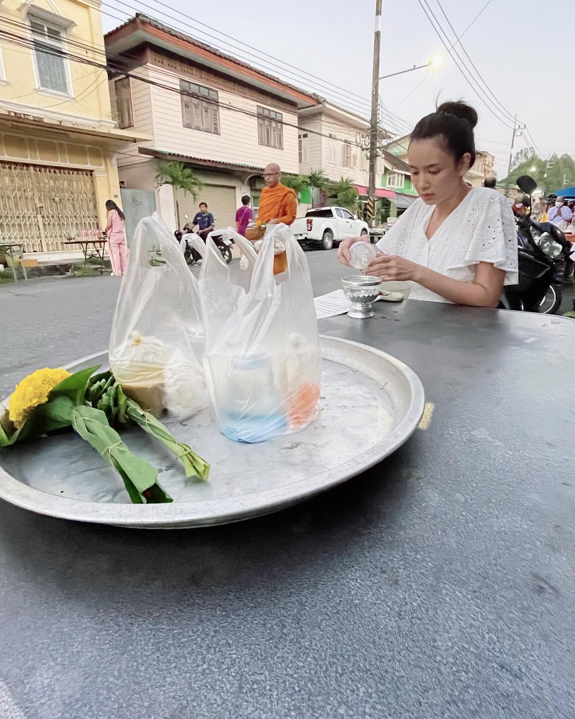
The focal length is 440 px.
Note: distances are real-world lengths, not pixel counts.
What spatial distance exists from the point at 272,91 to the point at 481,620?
1376cm

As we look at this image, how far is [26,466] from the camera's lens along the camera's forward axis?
525 millimetres

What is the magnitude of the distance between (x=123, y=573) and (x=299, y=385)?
29cm

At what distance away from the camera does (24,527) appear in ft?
1.46

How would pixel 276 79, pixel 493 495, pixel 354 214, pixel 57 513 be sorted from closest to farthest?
pixel 57 513 < pixel 493 495 < pixel 276 79 < pixel 354 214

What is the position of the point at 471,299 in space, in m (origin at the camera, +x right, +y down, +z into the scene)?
(0.61, -0.20, 1.40)

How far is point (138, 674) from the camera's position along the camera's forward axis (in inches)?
12.0

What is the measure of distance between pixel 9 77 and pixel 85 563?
9549 millimetres

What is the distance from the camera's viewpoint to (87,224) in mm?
8661

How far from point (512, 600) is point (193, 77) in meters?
12.0

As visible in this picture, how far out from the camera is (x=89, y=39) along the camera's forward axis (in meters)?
8.12

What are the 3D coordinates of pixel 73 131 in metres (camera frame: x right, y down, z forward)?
(-3.78, -4.05, 7.77)

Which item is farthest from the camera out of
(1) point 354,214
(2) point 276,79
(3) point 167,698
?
(1) point 354,214

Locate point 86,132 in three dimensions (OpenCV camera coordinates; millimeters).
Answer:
(-3606, -4095, 7882)

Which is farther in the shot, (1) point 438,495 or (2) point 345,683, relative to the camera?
(1) point 438,495

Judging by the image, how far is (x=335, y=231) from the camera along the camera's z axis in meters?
11.6

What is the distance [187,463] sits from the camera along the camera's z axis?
48 centimetres

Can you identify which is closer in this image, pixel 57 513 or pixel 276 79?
pixel 57 513

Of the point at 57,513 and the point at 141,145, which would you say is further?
the point at 141,145

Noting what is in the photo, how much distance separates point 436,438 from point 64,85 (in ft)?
32.7

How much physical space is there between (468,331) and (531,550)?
0.80 metres

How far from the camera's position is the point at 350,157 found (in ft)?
51.9

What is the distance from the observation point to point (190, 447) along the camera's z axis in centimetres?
53
